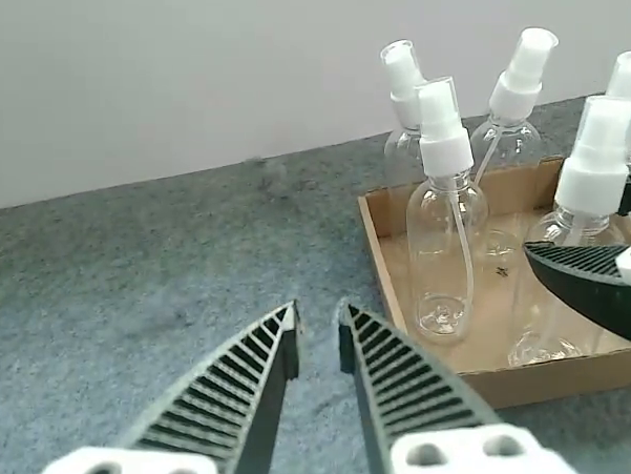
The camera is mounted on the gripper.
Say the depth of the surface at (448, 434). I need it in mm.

75

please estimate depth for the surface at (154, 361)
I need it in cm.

29.9

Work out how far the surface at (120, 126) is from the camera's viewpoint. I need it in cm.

44.2

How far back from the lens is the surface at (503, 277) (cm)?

30.4

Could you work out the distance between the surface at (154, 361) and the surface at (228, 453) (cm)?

23.9

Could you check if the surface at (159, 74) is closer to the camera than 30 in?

Yes

